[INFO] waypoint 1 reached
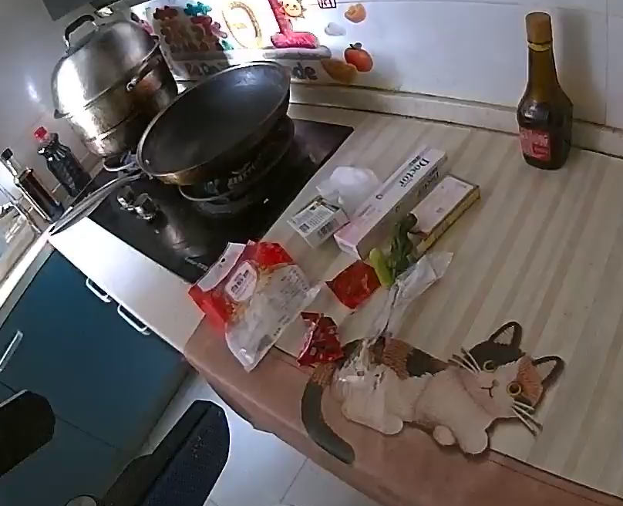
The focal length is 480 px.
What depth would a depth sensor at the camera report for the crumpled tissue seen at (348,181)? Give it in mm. 730mm
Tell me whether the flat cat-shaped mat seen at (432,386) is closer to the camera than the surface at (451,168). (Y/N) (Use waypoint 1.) Y
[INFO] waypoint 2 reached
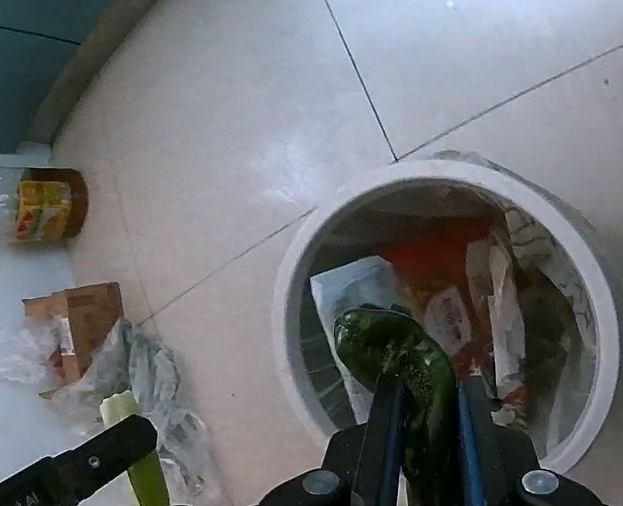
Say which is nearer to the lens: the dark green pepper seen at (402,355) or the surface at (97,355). the dark green pepper seen at (402,355)
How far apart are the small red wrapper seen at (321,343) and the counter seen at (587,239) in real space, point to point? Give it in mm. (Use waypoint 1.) 360mm
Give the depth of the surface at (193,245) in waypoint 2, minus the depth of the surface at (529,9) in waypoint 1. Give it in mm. 280mm
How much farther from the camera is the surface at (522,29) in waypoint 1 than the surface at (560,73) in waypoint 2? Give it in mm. 122mm
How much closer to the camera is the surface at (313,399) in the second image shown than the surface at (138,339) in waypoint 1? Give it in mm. 1079mm
